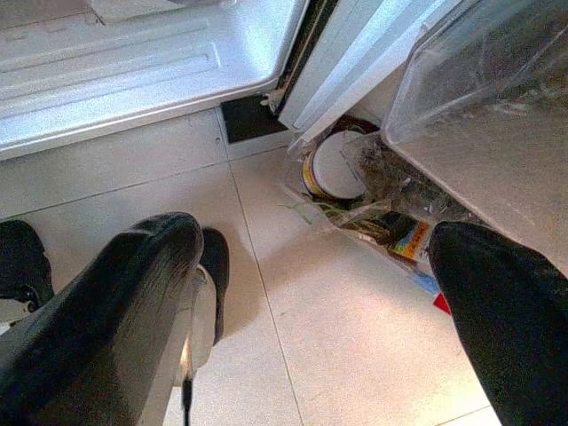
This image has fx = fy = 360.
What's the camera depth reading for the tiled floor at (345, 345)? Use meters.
0.625

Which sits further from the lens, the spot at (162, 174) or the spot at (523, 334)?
spot at (162, 174)

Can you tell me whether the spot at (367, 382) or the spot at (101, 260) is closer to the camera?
spot at (101, 260)

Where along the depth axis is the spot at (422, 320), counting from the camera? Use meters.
0.629

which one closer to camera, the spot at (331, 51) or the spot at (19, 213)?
spot at (331, 51)

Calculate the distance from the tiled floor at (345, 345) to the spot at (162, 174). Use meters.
0.425

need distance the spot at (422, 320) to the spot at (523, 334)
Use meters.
0.619

